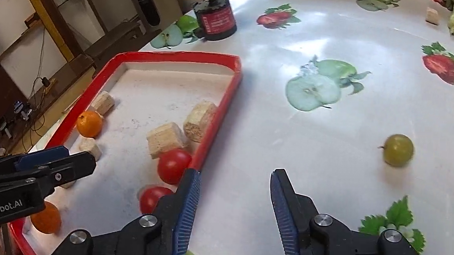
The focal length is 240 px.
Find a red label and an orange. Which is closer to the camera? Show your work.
Red label: at (217, 21), depth ~ 34.3 cm
Orange: at (88, 122), depth ~ 25.4 cm
Compare the depths: 25.4 < 34.3
Closer to the camera: orange
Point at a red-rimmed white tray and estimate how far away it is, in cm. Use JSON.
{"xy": [153, 88], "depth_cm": 30.2}
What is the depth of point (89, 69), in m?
1.52
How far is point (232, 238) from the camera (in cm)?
16.5
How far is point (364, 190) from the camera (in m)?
0.16
